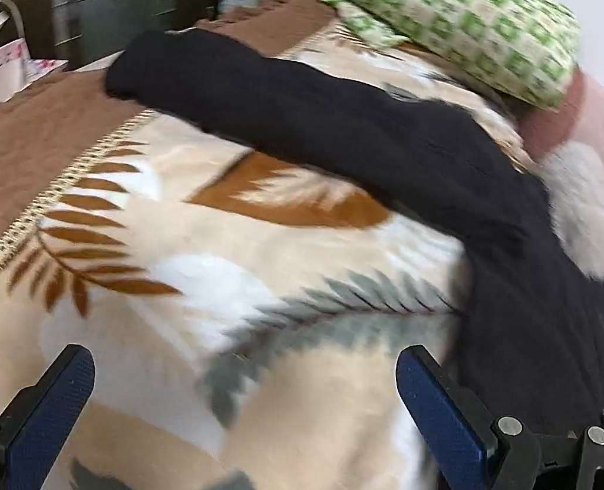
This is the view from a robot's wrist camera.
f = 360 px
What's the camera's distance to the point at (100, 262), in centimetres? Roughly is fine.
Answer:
19 cm
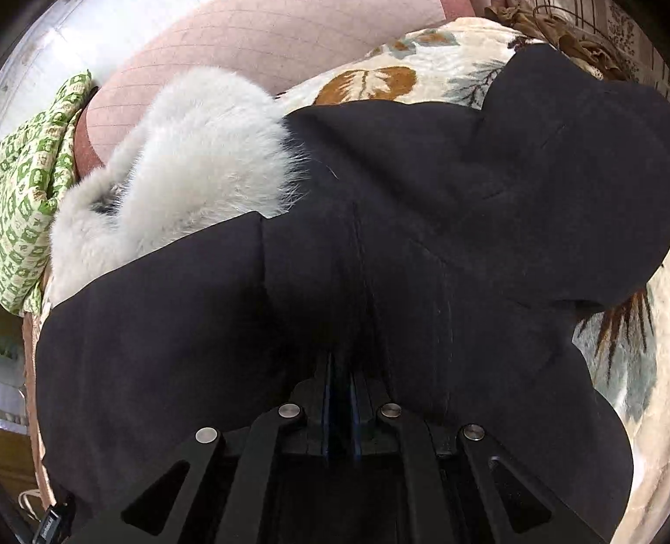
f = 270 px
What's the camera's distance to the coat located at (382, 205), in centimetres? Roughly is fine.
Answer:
14 cm
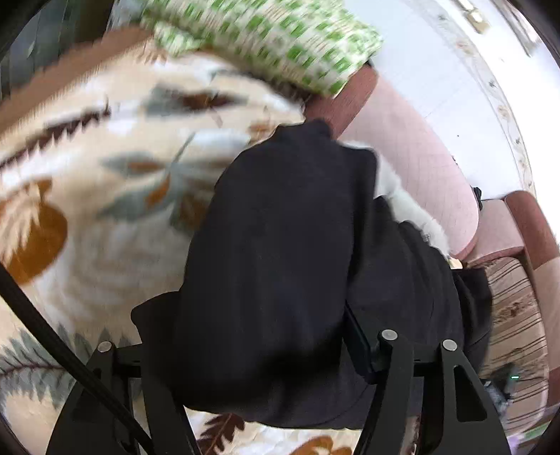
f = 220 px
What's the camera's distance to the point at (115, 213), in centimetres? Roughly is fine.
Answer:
15 cm
